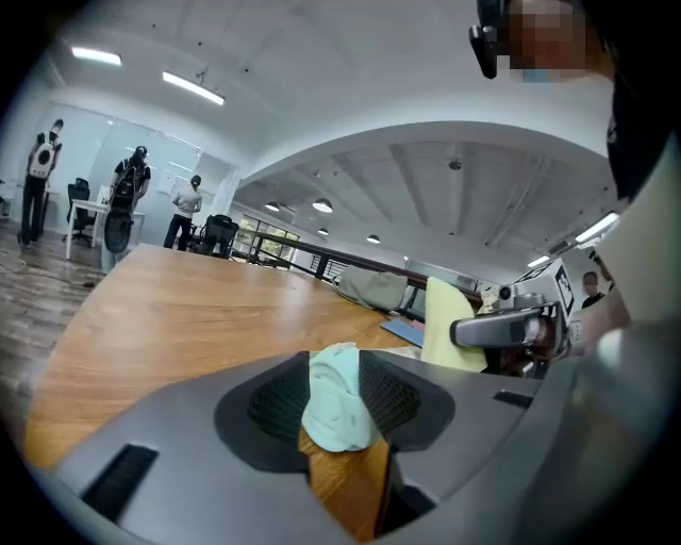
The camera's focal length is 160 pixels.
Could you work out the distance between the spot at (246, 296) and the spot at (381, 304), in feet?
around 1.8ft

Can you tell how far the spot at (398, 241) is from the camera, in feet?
around 19.6ft

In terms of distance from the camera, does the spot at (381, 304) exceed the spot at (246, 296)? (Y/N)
Y

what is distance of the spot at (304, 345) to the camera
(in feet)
around 0.9ft

